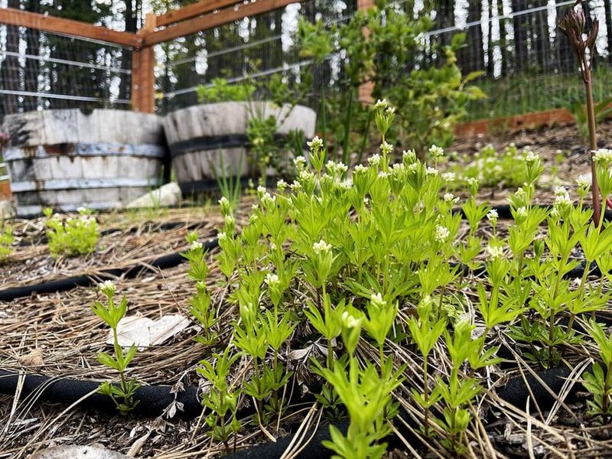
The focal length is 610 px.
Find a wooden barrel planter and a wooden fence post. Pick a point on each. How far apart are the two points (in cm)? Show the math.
Wooden barrel planter: pixel (223, 138), depth ~ 258.9 cm
Wooden fence post: pixel (144, 72), depth ~ 338.4 cm
Gap across the image ~ 73.5 cm
Depth gap = 338.4 - 258.9 = 79.5 cm
Distance = sqrt(gap across the image**2 + depth gap**2) = sqrt(73.5**2 + 79.5**2) = 108.3 cm
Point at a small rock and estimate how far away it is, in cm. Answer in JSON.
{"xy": [158, 197], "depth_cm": 241.1}
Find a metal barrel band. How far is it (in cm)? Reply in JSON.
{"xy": [83, 183], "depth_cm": 256.3}
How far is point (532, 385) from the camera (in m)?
1.129
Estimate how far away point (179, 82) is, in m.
3.745
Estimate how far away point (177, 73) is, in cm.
373.4
